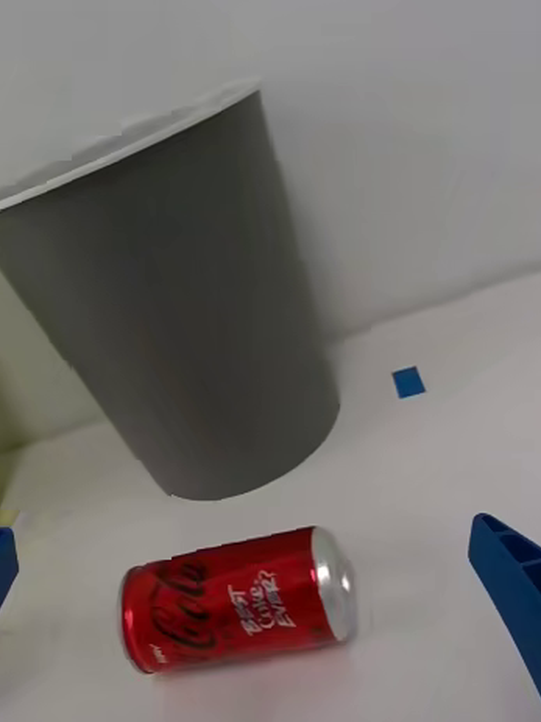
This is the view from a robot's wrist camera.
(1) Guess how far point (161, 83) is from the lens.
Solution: The estimated depth of point (161, 83) from the camera is 44.4 cm.
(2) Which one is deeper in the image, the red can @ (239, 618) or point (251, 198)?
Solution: Of the two, point (251, 198) and the red can @ (239, 618), the farther is point (251, 198).
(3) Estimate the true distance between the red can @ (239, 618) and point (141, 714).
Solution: The distance from the red can @ (239, 618) to point (141, 714) is 7.7 cm.
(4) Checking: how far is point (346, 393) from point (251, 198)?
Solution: The distance separating point (346, 393) and point (251, 198) is roughly 18.7 cm.
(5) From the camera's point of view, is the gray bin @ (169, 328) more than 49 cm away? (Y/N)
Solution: N
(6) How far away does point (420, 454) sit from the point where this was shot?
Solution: From where the picture was taken, point (420, 454) is about 38.4 cm away.
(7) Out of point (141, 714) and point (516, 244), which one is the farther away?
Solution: Comparing point (141, 714) with point (516, 244), the object at greater depth is point (516, 244).
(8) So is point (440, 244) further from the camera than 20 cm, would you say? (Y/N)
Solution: Y
